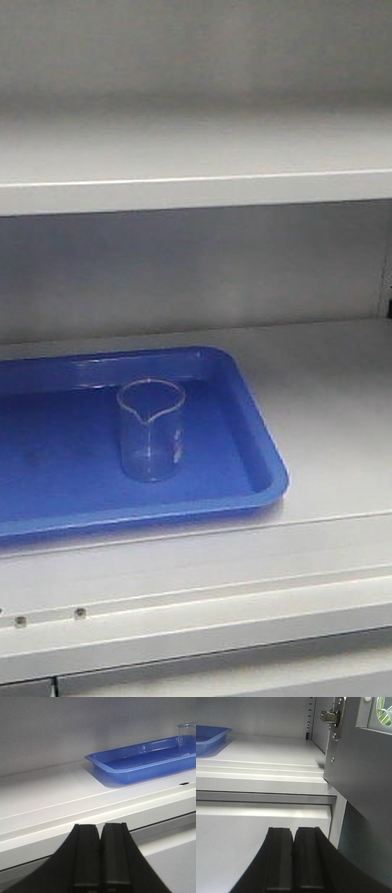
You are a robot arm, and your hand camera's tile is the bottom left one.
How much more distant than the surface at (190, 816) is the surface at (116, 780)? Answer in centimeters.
6.2 cm
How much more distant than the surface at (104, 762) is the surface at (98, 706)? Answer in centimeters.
8.8 cm
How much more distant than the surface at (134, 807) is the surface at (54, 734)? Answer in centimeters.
34.8 cm
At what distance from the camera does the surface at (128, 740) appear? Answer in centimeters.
71.1 cm
